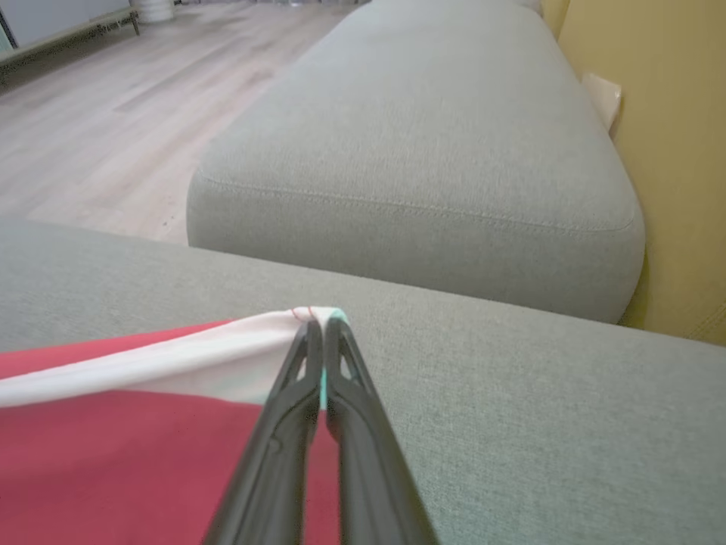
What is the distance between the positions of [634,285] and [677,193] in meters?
0.108

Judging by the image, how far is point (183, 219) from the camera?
959mm

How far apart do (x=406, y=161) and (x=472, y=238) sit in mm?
118

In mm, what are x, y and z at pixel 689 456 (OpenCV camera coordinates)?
(163, 92, 191)

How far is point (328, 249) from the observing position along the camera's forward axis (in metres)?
0.448

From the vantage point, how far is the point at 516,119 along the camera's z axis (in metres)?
0.531

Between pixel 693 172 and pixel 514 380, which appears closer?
pixel 514 380

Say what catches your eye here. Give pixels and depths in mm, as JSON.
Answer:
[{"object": "yellow wall", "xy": [718, 151], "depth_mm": 391}, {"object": "garment", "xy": [23, 439], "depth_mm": 150}]

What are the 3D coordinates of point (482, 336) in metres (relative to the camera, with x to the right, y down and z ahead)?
(0.077, 0.042, 0.248)

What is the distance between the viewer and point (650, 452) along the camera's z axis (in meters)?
0.191

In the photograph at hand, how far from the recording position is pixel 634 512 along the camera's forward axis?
0.548 feet

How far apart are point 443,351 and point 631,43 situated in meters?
0.696

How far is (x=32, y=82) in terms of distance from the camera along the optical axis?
181.2cm

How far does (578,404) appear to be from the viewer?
0.209 meters

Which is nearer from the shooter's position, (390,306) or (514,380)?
(514,380)

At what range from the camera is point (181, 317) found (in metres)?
0.235

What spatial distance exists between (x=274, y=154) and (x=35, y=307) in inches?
12.28

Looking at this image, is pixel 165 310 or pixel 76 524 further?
pixel 165 310
